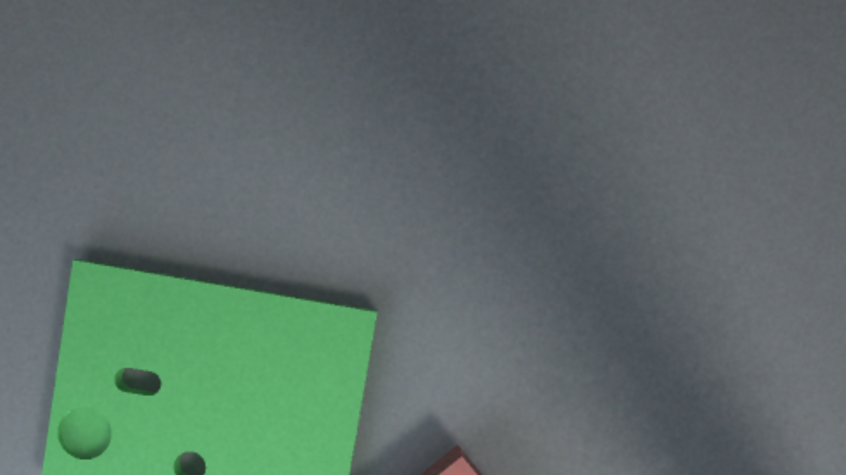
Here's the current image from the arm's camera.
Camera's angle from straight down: 4°
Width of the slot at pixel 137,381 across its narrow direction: 0.6 inches
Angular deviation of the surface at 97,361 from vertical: 90°
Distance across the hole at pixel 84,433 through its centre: 1.4 inches
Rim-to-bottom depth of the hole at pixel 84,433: 0.2 inches
